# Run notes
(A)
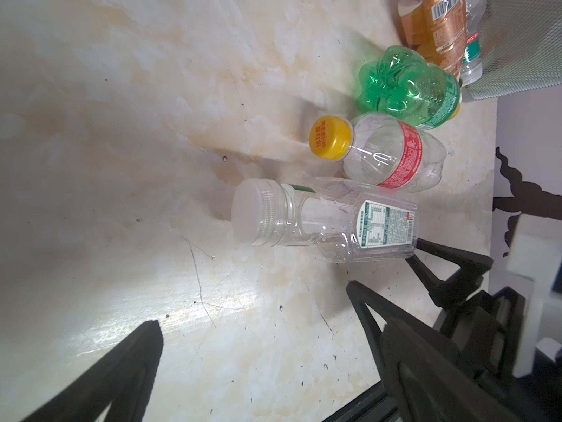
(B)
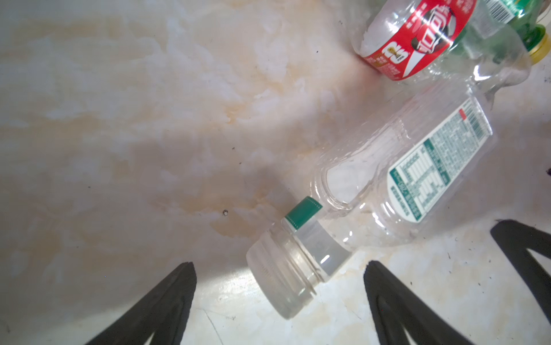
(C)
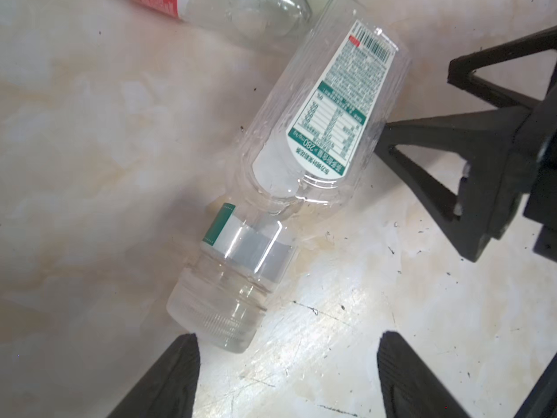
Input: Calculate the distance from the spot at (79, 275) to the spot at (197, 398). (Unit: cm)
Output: 8.0
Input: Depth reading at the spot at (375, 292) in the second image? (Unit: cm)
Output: 8.6
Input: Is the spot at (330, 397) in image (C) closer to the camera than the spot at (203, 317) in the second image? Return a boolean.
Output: False
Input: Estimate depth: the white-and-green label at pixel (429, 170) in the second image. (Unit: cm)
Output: 10.1
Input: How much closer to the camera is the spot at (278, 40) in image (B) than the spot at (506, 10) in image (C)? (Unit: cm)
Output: 13.8
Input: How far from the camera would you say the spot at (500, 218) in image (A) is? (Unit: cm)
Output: 62.1
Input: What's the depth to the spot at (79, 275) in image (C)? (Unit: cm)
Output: 14.5
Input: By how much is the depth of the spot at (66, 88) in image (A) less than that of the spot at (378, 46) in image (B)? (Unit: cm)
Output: 2.6
